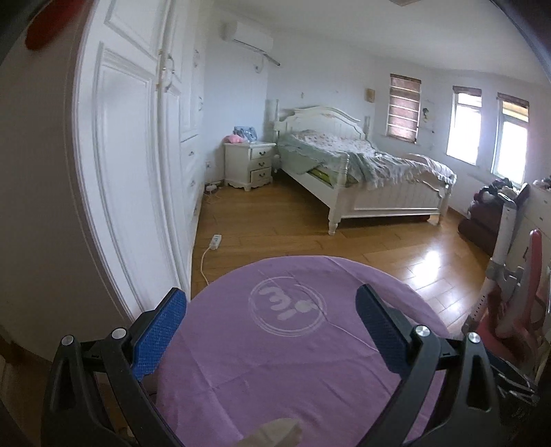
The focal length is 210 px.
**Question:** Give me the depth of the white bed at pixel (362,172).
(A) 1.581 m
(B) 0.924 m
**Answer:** (A) 1.581 m

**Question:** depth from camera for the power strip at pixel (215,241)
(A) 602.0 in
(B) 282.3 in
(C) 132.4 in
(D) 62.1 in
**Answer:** (D) 62.1 in

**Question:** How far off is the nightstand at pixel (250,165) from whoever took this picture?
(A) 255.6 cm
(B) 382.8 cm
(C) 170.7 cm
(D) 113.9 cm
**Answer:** (A) 255.6 cm

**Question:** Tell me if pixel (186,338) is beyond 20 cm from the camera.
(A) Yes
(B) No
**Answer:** (A) Yes

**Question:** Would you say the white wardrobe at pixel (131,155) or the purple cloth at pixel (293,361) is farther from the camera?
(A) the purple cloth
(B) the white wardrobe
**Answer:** (B) the white wardrobe

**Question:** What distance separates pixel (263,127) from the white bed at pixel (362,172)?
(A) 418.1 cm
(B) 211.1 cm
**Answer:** (B) 211.1 cm

